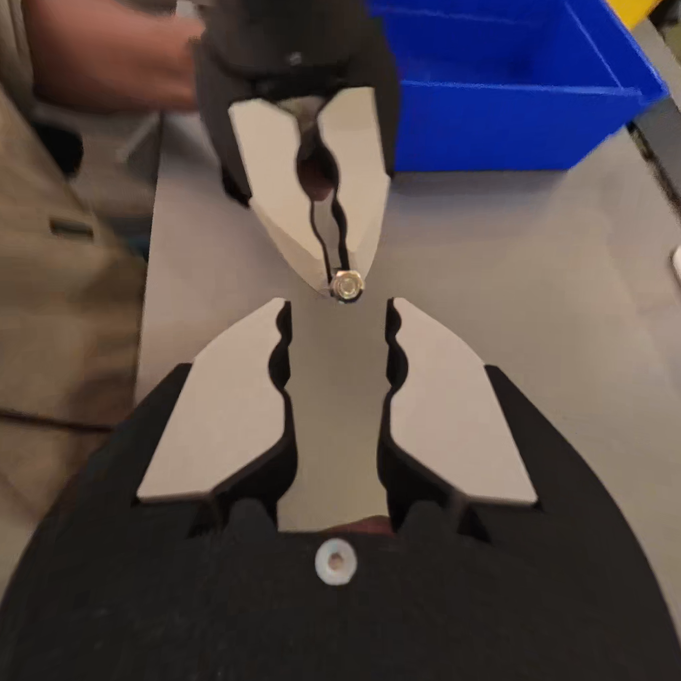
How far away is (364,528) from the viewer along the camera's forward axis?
0.771ft

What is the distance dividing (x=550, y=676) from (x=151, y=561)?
0.05m

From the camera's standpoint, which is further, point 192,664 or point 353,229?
point 353,229

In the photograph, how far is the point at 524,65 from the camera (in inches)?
17.48

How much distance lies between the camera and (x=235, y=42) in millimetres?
140

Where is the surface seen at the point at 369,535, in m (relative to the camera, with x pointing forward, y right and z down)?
(0.054, 0.004, 0.030)

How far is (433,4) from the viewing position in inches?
14.60

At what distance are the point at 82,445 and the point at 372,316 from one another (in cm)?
26.2

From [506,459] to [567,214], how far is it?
16.12 inches

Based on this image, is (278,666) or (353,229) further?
(353,229)

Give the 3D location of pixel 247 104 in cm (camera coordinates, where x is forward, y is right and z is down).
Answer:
(14.5, -4.1, -10.5)

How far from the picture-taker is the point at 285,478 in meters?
0.08

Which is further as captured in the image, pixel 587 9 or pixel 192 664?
pixel 587 9

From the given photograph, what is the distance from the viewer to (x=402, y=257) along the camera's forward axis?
0.32 m

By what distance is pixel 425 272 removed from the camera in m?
0.32

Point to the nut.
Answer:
(347, 285)

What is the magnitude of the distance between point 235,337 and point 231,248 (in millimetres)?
223

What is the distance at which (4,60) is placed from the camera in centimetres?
25.0
